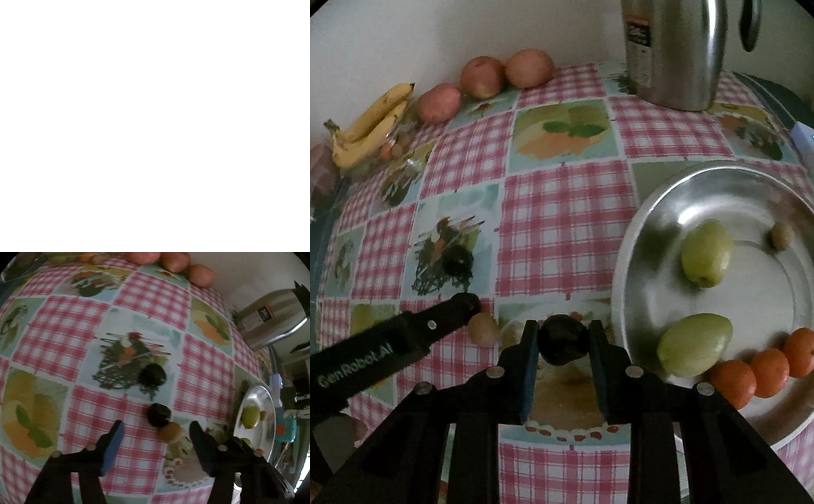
From the camera's viewpoint, is the point at (155, 335) closer in than the small tan fruit at pixel (170, 432)? Answer: No.
Depth of the point at (178, 384) minus depth of the point at (89, 368)? Roughly is fine. Don't use digits. Answer: Thirty-four millimetres.
Report the depth value at the point at (127, 376). Roughly is fine. Don't use digits. Answer: One hundred forty-nine millimetres.
Along the viewing direction, how far away is the point at (217, 321)? Roughly is fine. Don't use digits. Answer: Two hundred thirty-eight millimetres.
